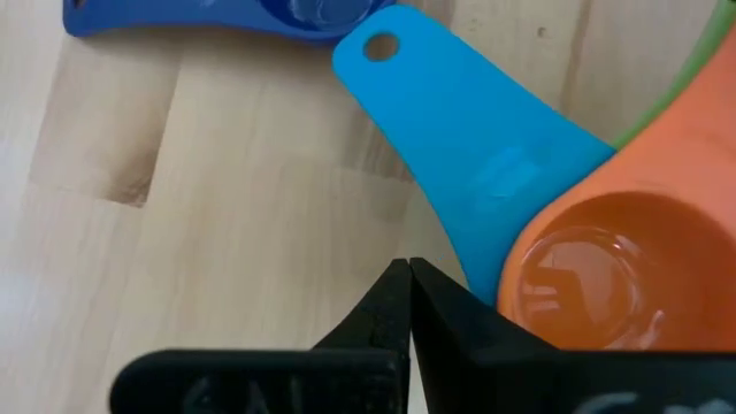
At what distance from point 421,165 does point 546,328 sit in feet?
0.174

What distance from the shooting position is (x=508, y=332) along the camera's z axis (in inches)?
2.49

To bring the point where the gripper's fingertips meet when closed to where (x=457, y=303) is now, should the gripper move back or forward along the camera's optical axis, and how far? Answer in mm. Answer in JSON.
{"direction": "back", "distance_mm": 33}

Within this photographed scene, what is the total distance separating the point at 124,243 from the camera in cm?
13.6

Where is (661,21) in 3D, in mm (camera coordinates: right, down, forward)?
(104, -68, 131)

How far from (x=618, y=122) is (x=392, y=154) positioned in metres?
0.081

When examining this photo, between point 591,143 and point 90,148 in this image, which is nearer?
point 591,143

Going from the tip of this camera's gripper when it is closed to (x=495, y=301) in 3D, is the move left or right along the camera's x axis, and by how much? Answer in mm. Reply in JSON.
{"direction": "right", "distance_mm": 18}

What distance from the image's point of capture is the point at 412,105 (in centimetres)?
9.6

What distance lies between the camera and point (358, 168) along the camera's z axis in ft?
0.439

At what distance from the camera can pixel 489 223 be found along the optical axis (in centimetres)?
8.7

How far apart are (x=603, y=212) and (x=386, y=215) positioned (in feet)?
0.219

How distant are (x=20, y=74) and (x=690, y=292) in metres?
0.227

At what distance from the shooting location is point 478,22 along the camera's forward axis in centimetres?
13.4

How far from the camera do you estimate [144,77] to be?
13.8cm

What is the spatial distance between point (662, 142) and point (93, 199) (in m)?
0.178

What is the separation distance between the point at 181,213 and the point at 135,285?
3.2cm

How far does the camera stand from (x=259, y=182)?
0.135 metres

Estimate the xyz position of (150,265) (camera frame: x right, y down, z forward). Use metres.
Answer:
(-0.081, 0.020, 0.136)

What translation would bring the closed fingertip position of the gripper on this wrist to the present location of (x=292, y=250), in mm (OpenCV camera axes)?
(-38, -5, 25)

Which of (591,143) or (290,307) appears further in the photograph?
(290,307)

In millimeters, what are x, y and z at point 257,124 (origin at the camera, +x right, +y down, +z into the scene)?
(-41, -32, 136)

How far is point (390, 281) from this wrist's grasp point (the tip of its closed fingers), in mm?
23

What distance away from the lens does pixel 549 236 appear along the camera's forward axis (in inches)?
3.65
